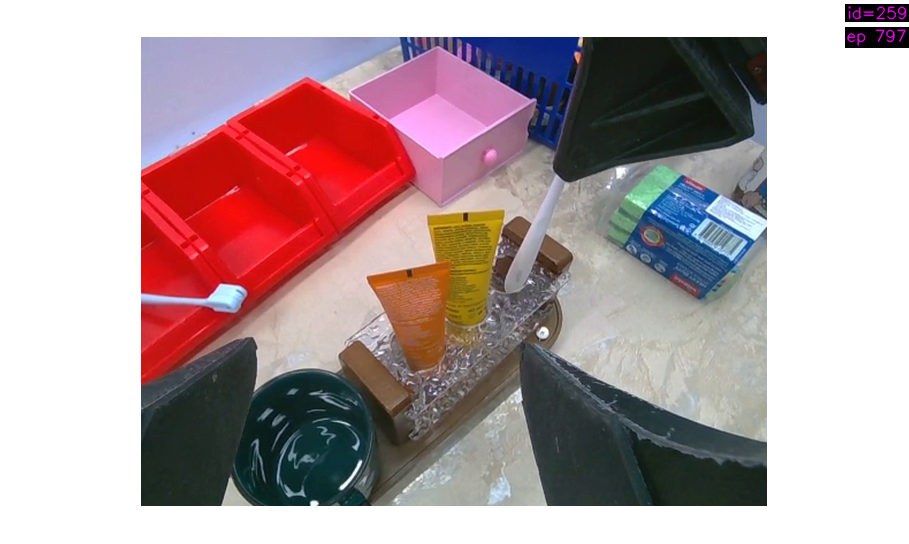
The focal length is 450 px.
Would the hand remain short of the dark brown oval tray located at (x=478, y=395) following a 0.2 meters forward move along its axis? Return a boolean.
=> false
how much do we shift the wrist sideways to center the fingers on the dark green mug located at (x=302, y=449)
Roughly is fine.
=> To line the gripper up with the dark green mug located at (x=302, y=449), it needs to move 0.07 meters left.
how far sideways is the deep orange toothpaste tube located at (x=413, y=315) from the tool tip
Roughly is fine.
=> Laterally, the deep orange toothpaste tube located at (x=413, y=315) lies away from the gripper tips by 0.01 meters right.
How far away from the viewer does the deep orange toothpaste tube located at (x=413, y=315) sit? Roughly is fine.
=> Relative to the camera, the deep orange toothpaste tube located at (x=413, y=315) sits at a depth of 0.27 meters.
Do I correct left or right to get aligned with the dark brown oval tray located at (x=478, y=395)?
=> To reach the dark brown oval tray located at (x=478, y=395), the hand has to go right.
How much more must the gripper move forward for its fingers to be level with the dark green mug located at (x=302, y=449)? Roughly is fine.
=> The forward distance from the fingertips along the tool axis to the dark green mug located at (x=302, y=449) is 0.05 meters.
